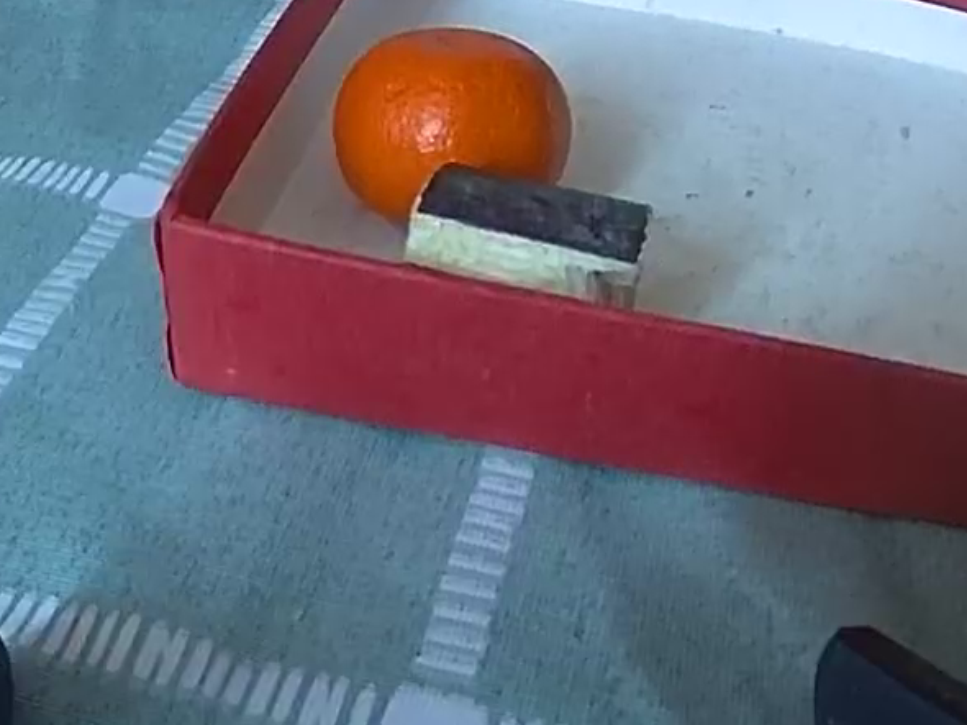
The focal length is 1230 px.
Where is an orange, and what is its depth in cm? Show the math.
Pixel: (433, 95)
Edge pixels: (335, 146), (559, 83)
Size in the image = √((559 − 335)² + (146 − 83)²) = 233 px
Actual size ≈ 4.2 cm
Distance from the camera = focal length × actual size ÷ size in the image = 1230 × 4.2 ÷ 233 = 22.2 cm
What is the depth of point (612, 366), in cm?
17.5
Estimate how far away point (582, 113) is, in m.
0.275
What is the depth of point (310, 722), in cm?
15.2
